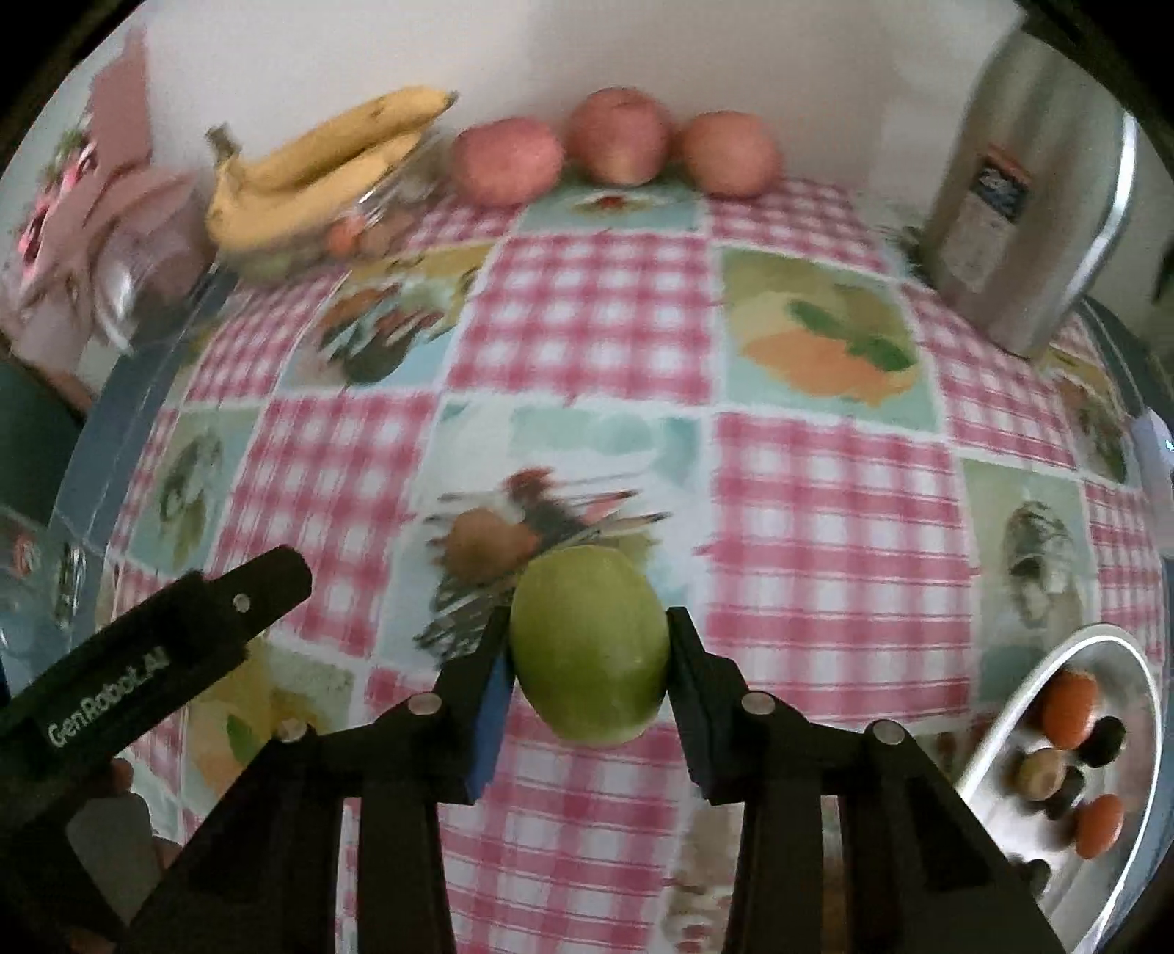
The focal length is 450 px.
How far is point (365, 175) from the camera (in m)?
0.212
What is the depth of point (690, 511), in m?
0.166
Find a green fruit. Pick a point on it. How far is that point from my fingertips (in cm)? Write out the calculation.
Where the fingertips would meet: pixel (588, 628), depth: about 12.9 cm
Green fruit: pixel (588, 627), depth: about 9.3 cm
Ahead = object depth - fingertip depth = 9.3 - 12.9 = -3.6 cm
Right of the fingertips: about 0.0 cm
Down from the fingertips: about -1.0 cm
Straight-line distance = sqrt(ahead^2 + right^2 + down^2) = sqrt((-3.6)^2 + 0.0^2 + (-1.0)^2) = 3.7 cm
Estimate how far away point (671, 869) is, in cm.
11.6
